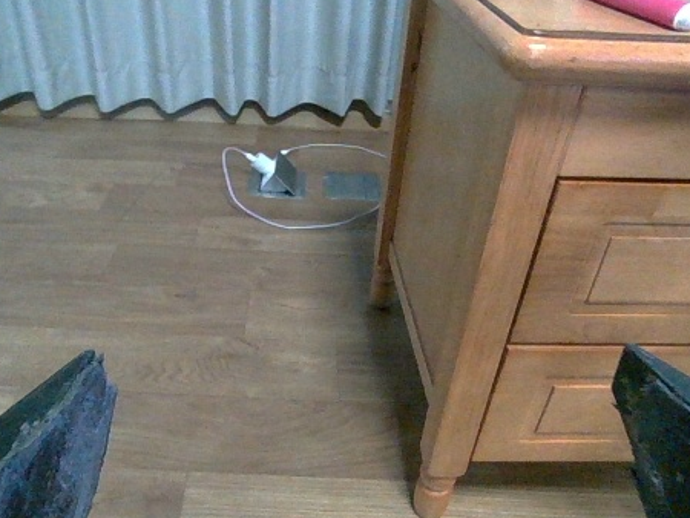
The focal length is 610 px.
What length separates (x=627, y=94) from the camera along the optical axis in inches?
15.13

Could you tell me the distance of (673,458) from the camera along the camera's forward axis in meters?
0.089

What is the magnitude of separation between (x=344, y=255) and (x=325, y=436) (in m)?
0.398

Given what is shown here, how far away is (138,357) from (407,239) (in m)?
0.407

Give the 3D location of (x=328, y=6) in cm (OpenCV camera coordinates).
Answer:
(-3.7, -56.6, 136.6)

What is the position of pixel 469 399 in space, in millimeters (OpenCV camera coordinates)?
(108, 122, 542)

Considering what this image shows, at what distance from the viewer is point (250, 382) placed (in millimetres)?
822

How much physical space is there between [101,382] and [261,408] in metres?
0.715

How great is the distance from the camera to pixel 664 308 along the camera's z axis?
49.7 cm

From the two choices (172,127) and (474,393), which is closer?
(474,393)

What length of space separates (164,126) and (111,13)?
28.3 centimetres

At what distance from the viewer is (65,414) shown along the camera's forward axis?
80 mm

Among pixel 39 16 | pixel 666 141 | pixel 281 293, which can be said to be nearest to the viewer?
pixel 666 141

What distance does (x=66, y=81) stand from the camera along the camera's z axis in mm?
1432

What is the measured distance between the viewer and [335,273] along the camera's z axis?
1040 millimetres

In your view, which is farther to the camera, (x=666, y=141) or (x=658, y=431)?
(x=666, y=141)

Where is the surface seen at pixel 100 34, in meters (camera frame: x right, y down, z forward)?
(-0.563, -0.517, 1.358)

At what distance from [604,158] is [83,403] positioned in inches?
15.61

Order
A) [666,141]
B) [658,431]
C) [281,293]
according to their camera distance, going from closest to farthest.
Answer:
[658,431]
[666,141]
[281,293]

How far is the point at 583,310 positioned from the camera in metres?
0.489

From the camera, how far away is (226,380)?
820 mm

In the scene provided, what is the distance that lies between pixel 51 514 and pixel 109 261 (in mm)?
996

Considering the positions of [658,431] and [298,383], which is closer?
[658,431]
